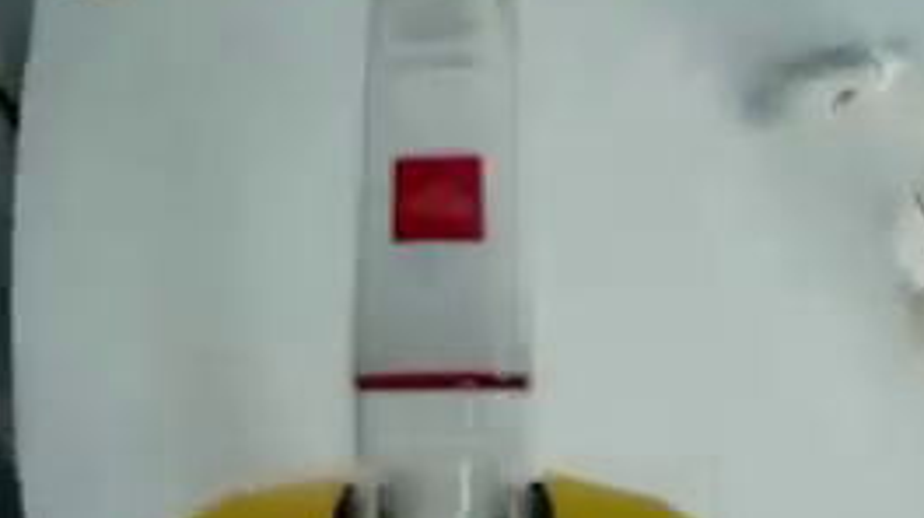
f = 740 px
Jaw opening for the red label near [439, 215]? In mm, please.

approx. 14 mm

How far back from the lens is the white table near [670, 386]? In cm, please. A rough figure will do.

approx. 26 cm

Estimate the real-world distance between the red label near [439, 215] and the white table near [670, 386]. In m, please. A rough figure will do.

approx. 0.18 m

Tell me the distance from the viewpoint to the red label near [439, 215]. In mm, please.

approx. 117 mm

